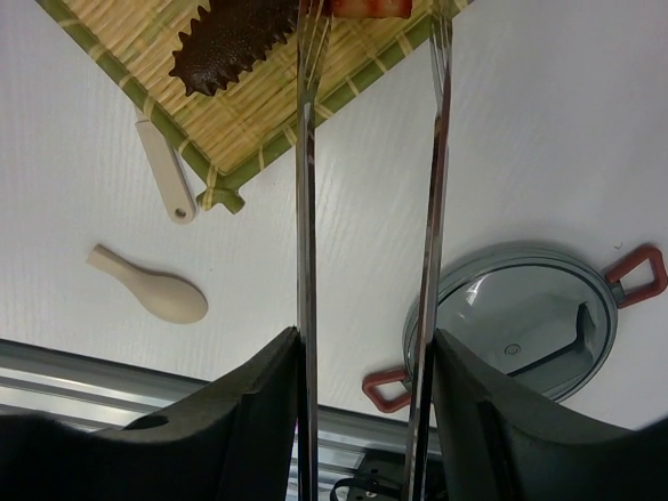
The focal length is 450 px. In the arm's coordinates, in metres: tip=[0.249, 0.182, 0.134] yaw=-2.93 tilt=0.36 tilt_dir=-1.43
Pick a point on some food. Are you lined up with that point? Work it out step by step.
Food: pixel (232, 37)
Going straight down, the gripper lands at: (360, 205)
Offset right in the image ≈ -0.052 m
Offset up in the image ≈ 0.088 m
Image right, in the arm's axes = (cos(yaw), sin(yaw)) = (cos(-2.93), sin(-2.93)) = (-0.978, -0.210)
Image up, in the arm's axes = (-sin(yaw), cos(yaw)) = (0.210, -0.978)
Move = offset right × image right + offset up × image up = -0.052 × (-0.978, -0.210) + 0.088 × (0.210, -0.978) = (0.069, -0.075) m
Target = tip + move = (0.249, 0.182) + (0.069, -0.075) = (0.318, 0.107) m
Length of the move = √(0.069² + (-0.075)²) = 0.102 m
Lined up (within 0.02 m)? 0.102 ≥ 0.02, so no
